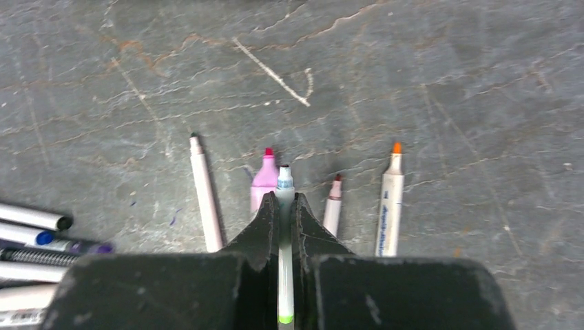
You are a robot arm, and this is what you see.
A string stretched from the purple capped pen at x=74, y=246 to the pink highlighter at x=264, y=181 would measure 14.6 centimeters.
